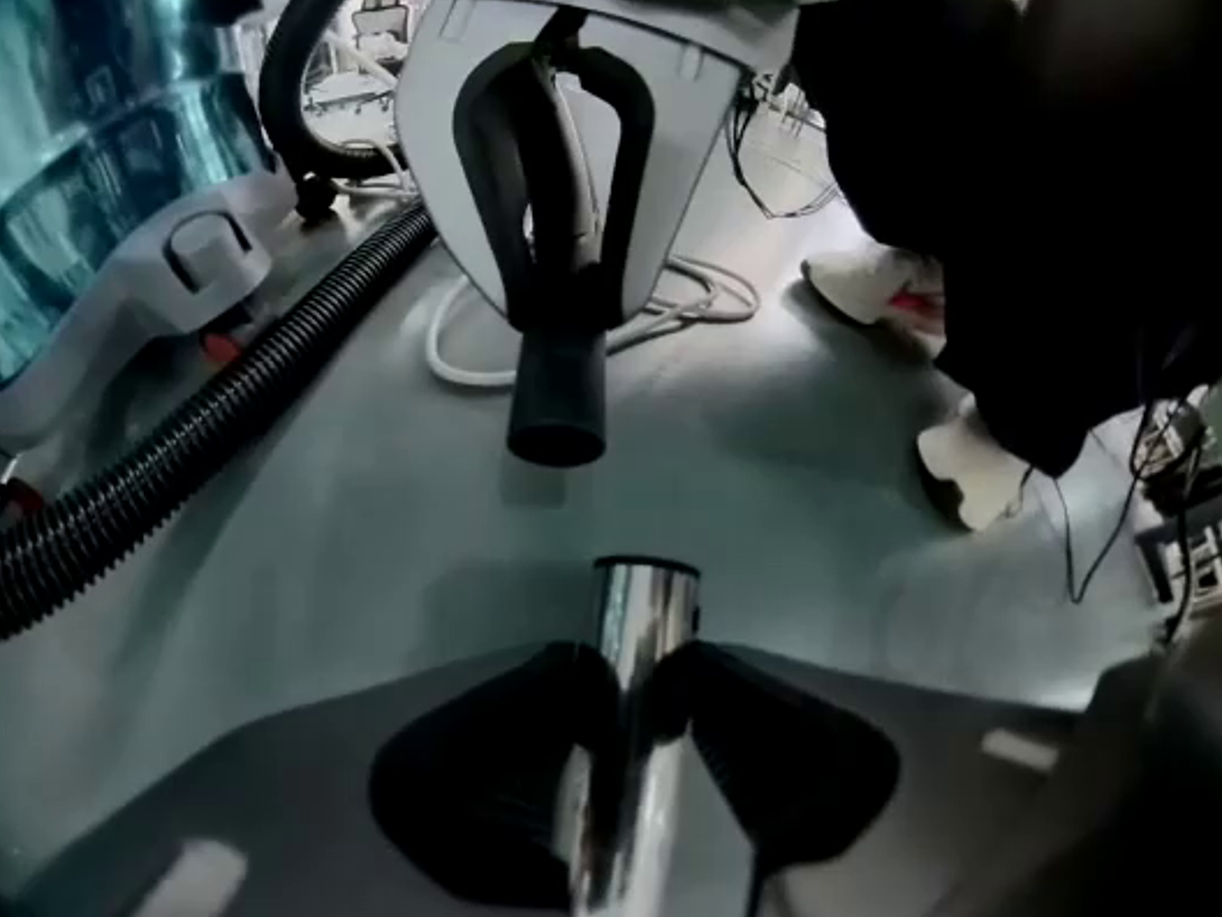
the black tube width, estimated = 28 millimetres
